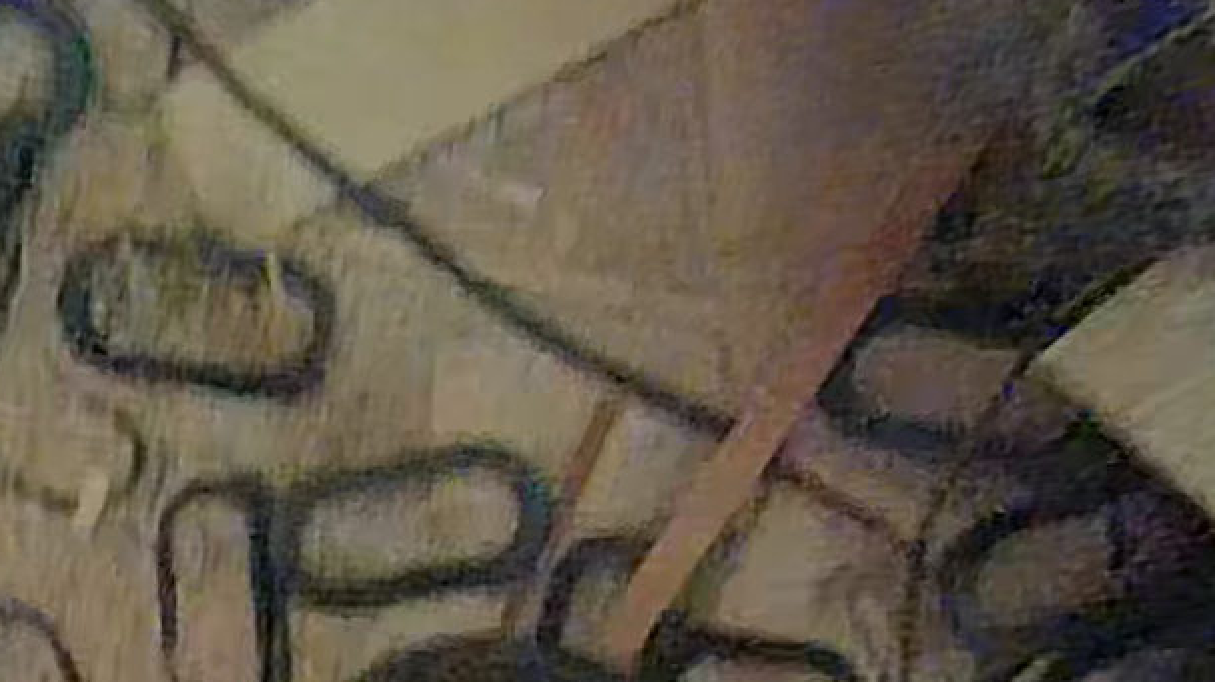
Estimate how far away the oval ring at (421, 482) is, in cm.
54.2
